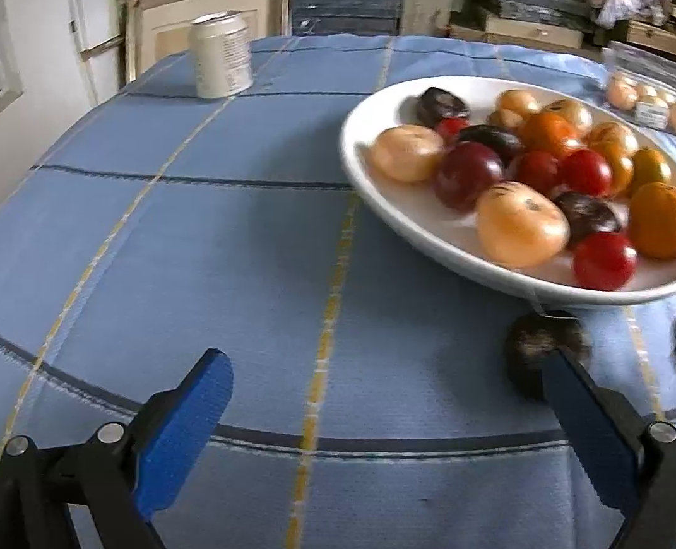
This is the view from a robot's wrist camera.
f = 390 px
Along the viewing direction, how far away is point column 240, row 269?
about 8.3 in
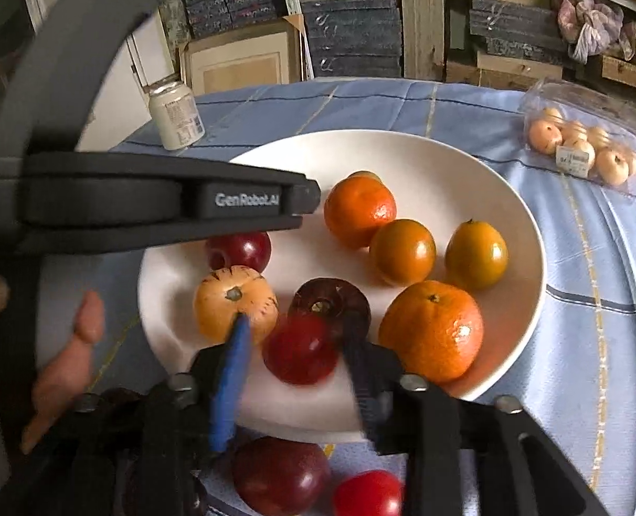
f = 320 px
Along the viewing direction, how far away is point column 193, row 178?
about 2.8 in
